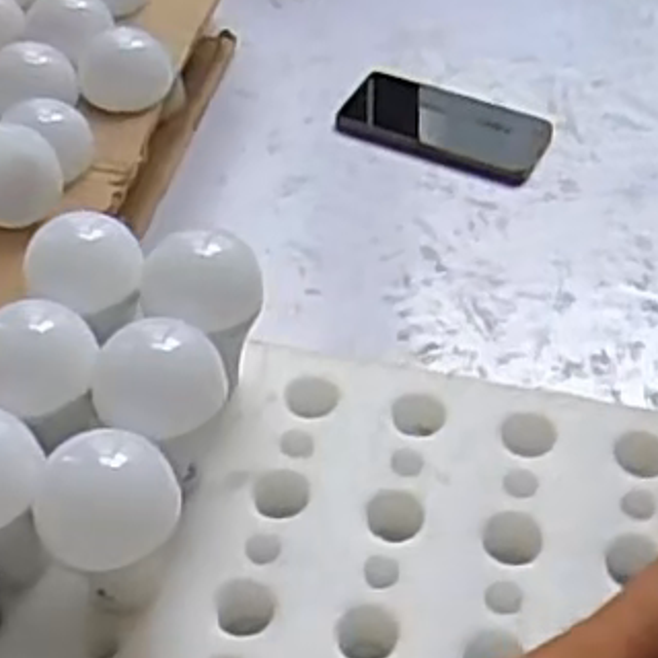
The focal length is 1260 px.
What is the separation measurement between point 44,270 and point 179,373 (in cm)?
11.6

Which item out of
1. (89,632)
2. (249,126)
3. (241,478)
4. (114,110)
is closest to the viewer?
(89,632)

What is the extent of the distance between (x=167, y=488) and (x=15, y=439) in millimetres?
77

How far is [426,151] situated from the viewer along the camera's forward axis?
1009mm

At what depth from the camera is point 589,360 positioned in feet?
2.79

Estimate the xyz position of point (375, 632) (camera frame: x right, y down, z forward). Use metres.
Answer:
(0.022, 0.147, 0.621)

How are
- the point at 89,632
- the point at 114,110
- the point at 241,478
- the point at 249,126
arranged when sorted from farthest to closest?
the point at 249,126, the point at 114,110, the point at 241,478, the point at 89,632

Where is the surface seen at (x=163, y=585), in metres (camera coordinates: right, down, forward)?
(-0.083, 0.128, 0.634)

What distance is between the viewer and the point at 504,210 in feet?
3.16

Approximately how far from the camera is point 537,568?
64.6 centimetres

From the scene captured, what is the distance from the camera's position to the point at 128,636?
0.62m

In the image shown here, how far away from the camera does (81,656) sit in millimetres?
608

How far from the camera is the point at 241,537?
65.2 cm

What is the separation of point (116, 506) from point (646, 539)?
10.76 inches

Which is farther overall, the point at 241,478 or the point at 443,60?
the point at 443,60

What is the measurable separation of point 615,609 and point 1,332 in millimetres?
357

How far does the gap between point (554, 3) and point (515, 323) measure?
1.366 feet

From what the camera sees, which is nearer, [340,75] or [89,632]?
[89,632]

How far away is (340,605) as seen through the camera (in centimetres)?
63.0

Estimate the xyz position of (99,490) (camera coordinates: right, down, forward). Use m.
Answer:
(-0.104, 0.073, 0.570)

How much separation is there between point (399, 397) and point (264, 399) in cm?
7.7

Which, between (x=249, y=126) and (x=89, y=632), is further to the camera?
(x=249, y=126)

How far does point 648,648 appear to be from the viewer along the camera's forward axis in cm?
40.4
